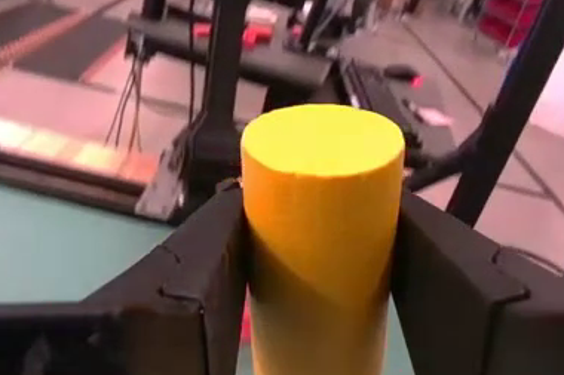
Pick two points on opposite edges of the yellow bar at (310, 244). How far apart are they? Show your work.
Actual size: about 2.5 cm
Edges: (254, 244), (392, 244)
Size in the image = 392 - 254 = 138 px
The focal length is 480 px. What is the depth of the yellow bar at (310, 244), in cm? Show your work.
Depth = focal length * actual size / size in the image = 480 * 2.5 / 138 = 8.7 cm
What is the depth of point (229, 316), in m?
0.08
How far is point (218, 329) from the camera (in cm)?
7.0
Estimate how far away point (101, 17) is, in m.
4.07
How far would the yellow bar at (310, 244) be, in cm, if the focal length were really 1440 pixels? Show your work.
Depth = focal length * actual size / size in the image = 1440 * 2.5 / 138 = 26.1 cm
